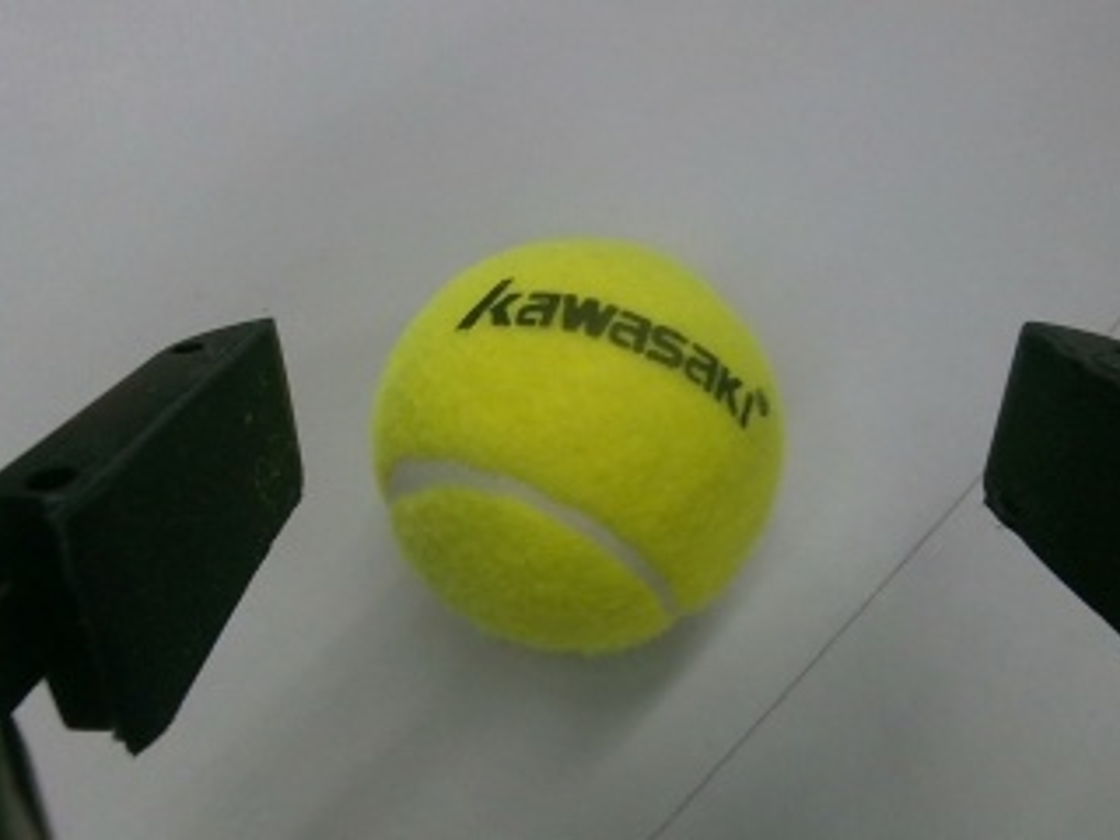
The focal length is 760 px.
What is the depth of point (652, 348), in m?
0.10
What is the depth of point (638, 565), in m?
0.10
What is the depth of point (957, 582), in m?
0.15
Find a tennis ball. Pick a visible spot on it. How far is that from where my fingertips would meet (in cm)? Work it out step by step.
Where the fingertips would meet: at (628, 387), depth: about 10.8 cm
Tennis ball: at (575, 411), depth: about 9.5 cm
Ahead = object depth - fingertip depth = 9.5 - 10.8 = -1.3 cm
Right of the fingertips: about -0.7 cm
Down from the fingertips: about 0.4 cm
Total distance = sqrt(ahead^2 + right^2 + down^2) = sqrt((-1.3)^2 + (-0.7)^2 + 0.4^2) = 1.5 cm
